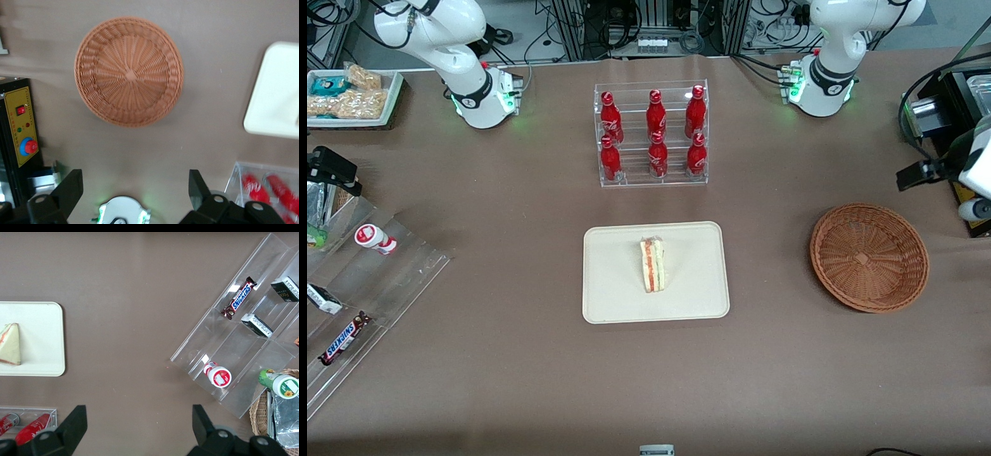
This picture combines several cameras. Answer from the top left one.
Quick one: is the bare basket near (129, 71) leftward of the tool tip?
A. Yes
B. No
A. Yes

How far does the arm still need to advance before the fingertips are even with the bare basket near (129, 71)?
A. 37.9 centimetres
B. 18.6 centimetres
A. 37.9 centimetres

